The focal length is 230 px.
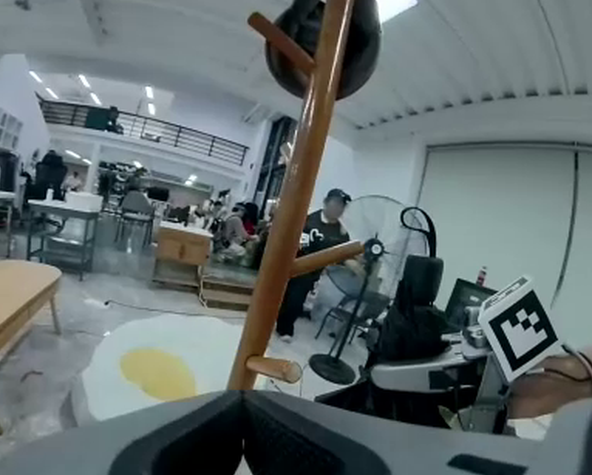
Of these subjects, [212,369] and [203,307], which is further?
[203,307]

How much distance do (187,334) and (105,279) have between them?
1.71 metres

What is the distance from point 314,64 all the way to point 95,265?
3.05 metres

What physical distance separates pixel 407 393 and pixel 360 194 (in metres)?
3.54

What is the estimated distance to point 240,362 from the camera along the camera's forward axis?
224mm

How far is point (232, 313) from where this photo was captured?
2.31m

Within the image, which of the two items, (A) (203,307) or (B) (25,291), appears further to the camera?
(A) (203,307)

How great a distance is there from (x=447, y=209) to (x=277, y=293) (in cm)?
299.7

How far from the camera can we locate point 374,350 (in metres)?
0.26

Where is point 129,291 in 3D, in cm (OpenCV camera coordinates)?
(-169.0, 51.9, 192.8)

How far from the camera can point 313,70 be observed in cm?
22.7

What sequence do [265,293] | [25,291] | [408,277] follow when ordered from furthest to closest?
[25,291], [408,277], [265,293]

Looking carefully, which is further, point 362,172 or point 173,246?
point 362,172

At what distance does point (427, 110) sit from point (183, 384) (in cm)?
365.1

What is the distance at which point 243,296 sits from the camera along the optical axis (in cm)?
261.1

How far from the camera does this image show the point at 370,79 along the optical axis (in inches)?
98.48

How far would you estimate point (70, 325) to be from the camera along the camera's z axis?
104.6 cm

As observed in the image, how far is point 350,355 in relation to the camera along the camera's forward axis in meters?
2.22

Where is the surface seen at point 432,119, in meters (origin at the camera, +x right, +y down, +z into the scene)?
(1.692, -1.450, 2.695)

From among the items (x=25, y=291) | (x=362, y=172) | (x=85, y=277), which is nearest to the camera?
(x=25, y=291)

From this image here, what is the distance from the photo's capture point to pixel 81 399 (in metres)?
0.49

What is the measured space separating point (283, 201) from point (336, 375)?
189.6 centimetres

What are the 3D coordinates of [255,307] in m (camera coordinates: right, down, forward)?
(-0.039, 0.070, 0.225)
